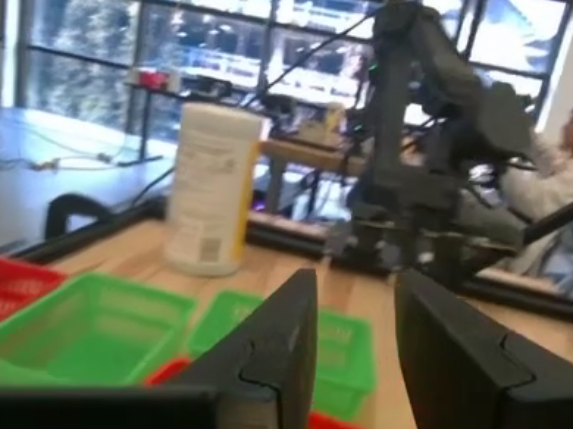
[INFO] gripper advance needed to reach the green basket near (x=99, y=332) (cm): 27
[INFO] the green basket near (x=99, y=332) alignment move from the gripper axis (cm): left: 21; down: 20
